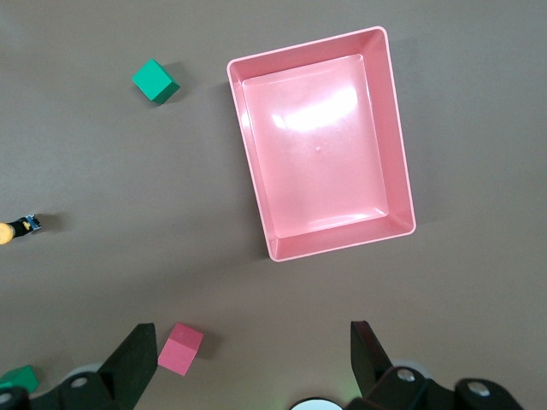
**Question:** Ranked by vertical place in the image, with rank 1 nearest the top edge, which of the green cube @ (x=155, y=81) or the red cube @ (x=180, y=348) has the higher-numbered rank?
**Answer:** The red cube

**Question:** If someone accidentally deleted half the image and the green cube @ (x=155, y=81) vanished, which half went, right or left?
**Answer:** Left

